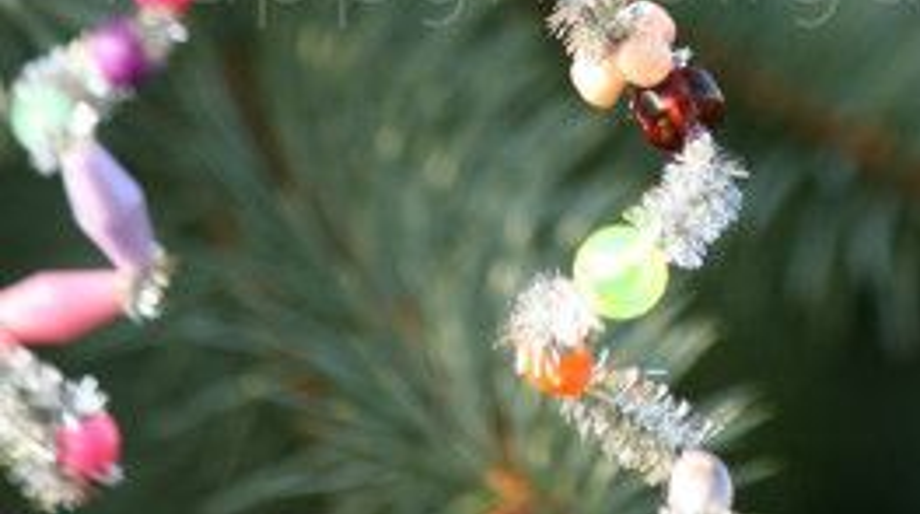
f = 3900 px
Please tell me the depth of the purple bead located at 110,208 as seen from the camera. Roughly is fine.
31 centimetres

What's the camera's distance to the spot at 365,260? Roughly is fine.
34 centimetres

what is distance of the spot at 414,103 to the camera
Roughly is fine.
35 centimetres

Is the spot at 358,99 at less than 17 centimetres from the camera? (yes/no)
No

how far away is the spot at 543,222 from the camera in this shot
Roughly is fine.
35 centimetres

